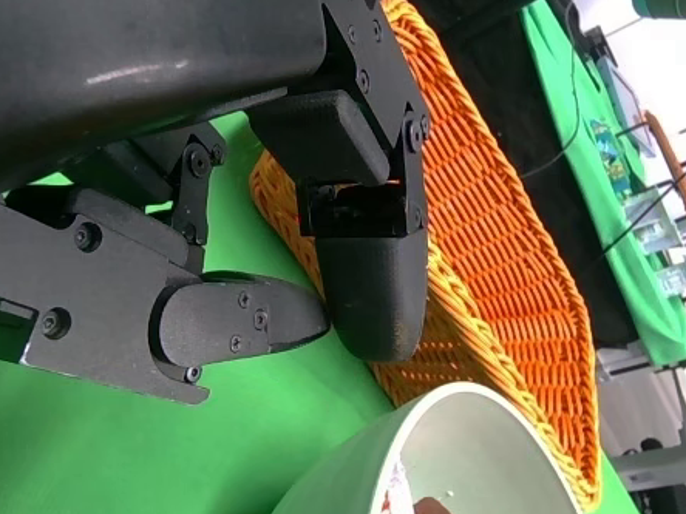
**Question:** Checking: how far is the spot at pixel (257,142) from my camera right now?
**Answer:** I'd estimate 0.354 m.

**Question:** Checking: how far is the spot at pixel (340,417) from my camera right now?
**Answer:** I'd estimate 0.328 m.

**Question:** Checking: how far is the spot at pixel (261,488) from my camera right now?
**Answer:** I'd estimate 0.266 m.

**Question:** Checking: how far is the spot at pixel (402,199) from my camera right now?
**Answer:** I'd estimate 0.131 m.

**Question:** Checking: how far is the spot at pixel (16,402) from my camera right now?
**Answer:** I'd estimate 0.195 m.

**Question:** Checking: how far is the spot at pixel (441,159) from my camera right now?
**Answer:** I'd estimate 0.441 m.

